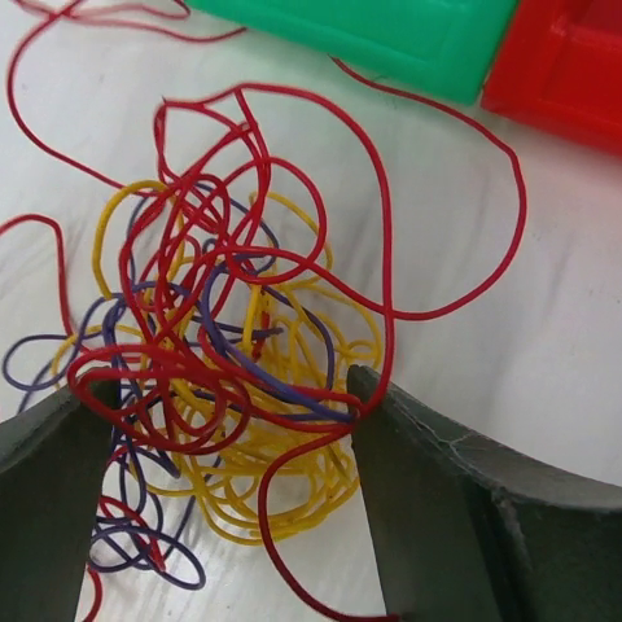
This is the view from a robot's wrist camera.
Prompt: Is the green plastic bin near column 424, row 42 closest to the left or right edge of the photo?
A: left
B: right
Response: B

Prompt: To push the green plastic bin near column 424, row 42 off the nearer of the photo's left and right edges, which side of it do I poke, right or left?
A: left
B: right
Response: A

